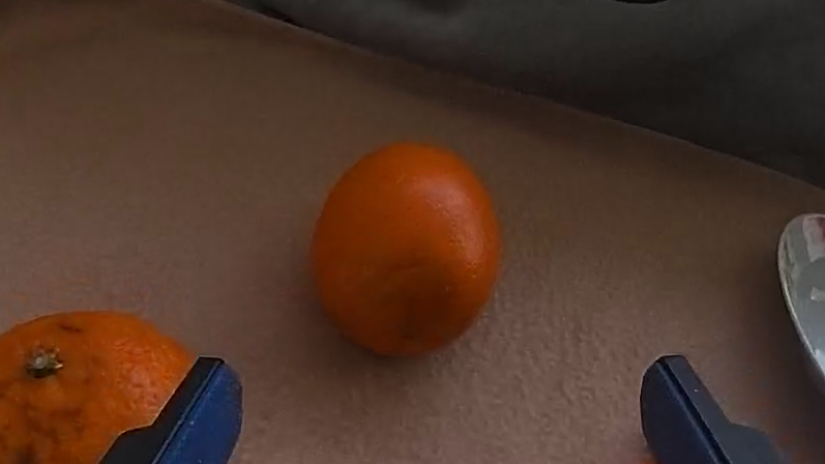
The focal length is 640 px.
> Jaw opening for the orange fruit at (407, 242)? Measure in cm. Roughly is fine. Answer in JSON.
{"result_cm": 6}
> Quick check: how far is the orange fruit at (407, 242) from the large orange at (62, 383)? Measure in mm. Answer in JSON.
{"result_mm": 107}
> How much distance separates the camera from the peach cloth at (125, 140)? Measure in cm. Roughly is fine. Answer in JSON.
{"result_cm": 24}
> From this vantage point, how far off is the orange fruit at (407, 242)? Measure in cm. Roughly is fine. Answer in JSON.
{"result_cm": 19}
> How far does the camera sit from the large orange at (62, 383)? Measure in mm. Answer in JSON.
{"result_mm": 120}
